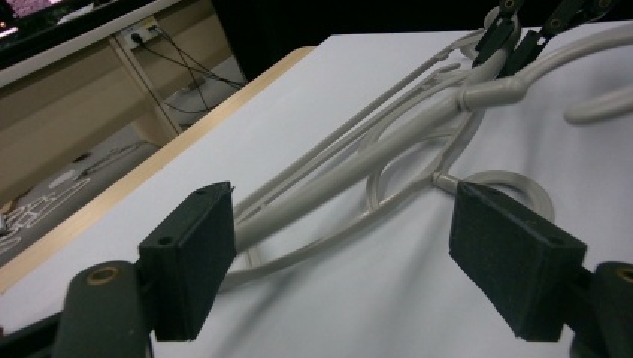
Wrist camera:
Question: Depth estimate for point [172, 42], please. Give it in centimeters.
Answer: Looks like 153.1cm.

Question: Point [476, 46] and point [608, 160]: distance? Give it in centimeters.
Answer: Just about 13.5cm.

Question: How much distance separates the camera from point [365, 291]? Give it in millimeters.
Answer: That's 220mm.

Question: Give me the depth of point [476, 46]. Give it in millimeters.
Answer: Approximately 225mm.

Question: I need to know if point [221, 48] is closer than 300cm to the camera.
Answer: Yes.

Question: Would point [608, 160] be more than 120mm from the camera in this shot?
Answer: Yes.

